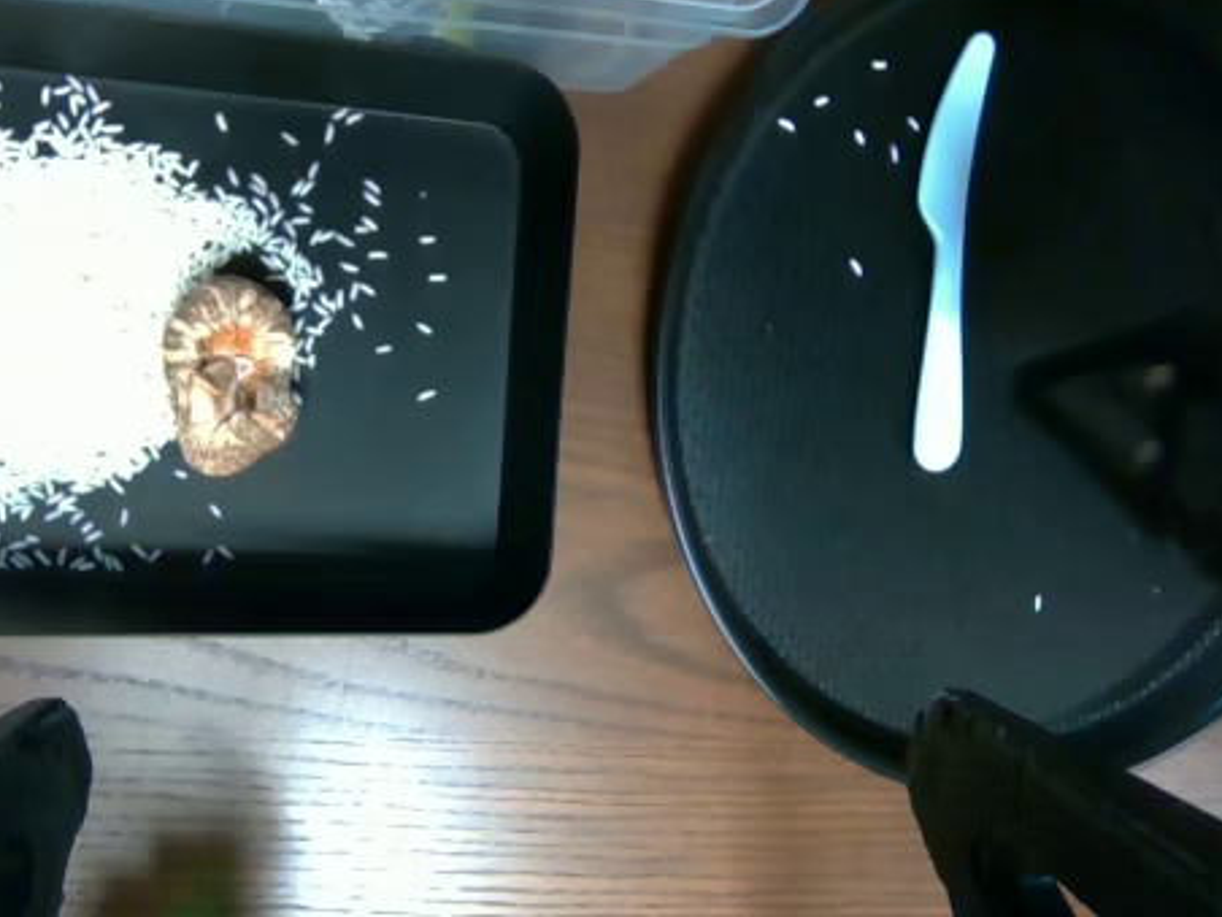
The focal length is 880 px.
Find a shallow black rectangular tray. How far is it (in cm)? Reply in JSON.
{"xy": [390, 520], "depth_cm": 32.3}
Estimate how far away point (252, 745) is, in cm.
32.0
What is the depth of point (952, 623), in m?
0.378
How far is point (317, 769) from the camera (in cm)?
32.6
